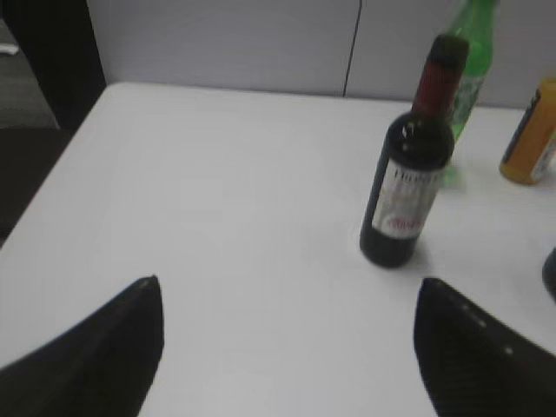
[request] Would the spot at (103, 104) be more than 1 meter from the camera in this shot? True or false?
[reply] False.
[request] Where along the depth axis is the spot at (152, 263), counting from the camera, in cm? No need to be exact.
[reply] Around 46 centimeters.
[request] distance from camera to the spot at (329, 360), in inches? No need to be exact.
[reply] Around 15 inches.
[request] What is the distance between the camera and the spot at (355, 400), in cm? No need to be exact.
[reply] Around 36 centimeters.
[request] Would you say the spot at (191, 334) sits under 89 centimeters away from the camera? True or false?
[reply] True.
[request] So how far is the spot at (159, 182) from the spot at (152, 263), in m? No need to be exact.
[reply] Around 0.14 meters.
